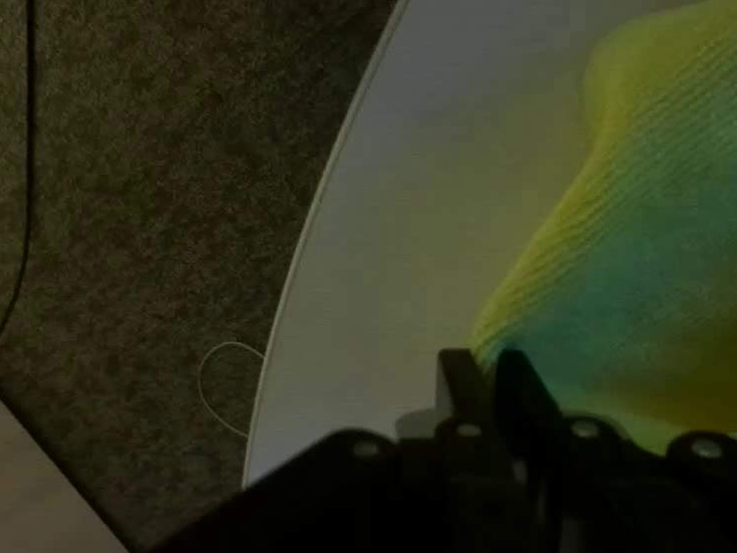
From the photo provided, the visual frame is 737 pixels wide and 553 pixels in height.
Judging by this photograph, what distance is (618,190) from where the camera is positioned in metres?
0.15

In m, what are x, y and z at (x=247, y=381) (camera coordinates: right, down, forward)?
(-0.230, 0.199, 1.370)

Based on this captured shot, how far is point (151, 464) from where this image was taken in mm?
1595

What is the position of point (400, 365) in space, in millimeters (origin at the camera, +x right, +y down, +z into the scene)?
(10, 30, 242)

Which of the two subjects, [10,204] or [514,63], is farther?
[10,204]

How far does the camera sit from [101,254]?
1370 mm

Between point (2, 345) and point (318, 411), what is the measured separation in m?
1.57

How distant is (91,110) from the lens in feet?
4.04

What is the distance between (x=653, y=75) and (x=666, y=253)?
1.51 inches

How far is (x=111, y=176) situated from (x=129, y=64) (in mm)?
213

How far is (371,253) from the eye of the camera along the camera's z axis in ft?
0.75

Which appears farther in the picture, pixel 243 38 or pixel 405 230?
pixel 243 38

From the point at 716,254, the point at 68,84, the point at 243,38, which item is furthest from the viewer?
the point at 68,84

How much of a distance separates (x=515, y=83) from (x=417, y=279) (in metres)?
0.07

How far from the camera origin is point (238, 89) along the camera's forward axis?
1.10 metres

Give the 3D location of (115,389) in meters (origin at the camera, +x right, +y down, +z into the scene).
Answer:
(-0.537, 0.241, 1.532)

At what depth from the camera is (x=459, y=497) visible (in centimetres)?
10.0

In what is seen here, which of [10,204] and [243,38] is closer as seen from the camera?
[243,38]

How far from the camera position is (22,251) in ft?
4.75

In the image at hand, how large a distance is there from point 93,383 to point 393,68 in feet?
4.94

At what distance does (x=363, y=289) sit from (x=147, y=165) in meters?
1.08

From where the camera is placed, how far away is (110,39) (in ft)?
3.78

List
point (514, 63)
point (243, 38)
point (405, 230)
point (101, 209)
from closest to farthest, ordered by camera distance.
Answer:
point (514, 63)
point (405, 230)
point (243, 38)
point (101, 209)
